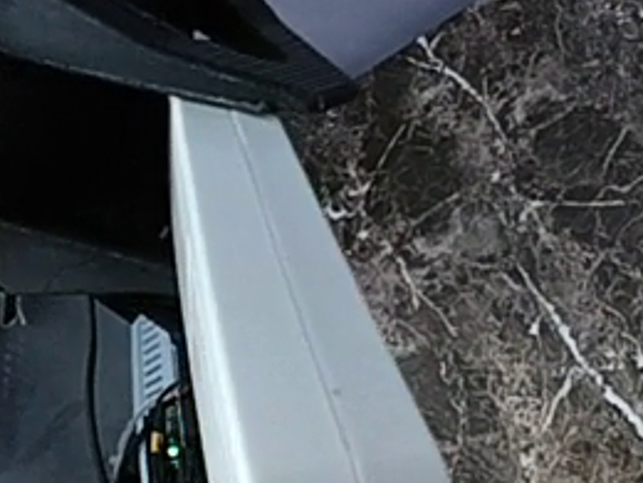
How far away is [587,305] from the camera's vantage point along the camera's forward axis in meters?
0.47

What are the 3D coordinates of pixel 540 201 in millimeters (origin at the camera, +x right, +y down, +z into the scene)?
(140, -24, 532)

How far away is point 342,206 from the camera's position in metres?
0.64

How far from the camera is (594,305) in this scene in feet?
1.54

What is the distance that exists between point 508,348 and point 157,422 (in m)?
0.27

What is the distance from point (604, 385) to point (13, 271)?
0.34 m

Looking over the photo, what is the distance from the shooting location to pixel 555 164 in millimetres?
540

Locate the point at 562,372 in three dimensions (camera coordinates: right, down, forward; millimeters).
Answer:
(133, 76, 460)

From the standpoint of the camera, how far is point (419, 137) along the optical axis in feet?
2.06

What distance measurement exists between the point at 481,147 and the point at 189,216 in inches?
19.10

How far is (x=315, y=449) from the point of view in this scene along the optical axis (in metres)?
0.08

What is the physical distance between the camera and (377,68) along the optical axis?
2.315ft

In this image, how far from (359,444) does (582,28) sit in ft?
1.87

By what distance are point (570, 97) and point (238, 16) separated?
43.0 centimetres

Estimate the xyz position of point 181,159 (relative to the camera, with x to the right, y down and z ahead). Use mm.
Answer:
(-23, -13, 137)

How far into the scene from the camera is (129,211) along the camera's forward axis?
0.19m

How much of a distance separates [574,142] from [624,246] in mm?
94

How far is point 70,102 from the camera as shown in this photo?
0.604 feet
